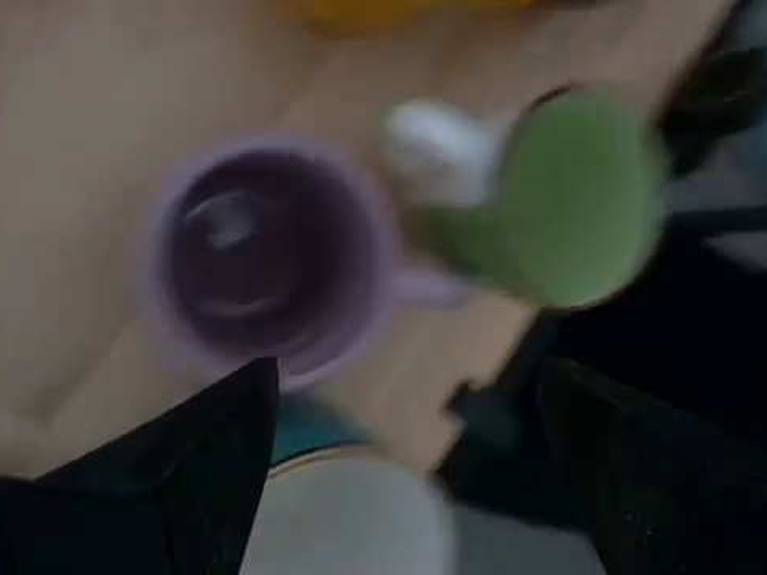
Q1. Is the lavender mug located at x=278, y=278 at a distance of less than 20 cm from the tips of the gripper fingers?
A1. Yes.

